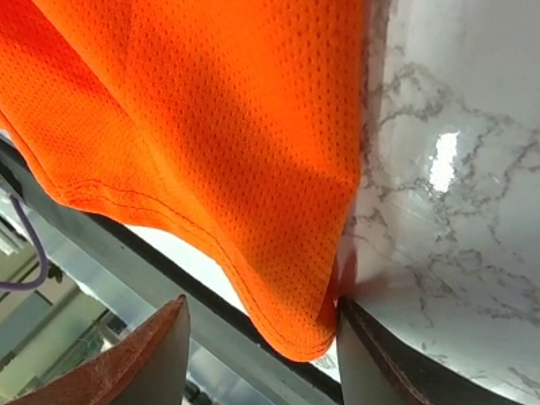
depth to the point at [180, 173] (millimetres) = 107
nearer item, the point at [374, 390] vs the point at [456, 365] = point at [374, 390]
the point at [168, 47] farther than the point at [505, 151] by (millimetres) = 22
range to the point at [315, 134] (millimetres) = 85
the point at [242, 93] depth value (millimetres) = 90
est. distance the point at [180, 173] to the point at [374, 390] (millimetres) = 56
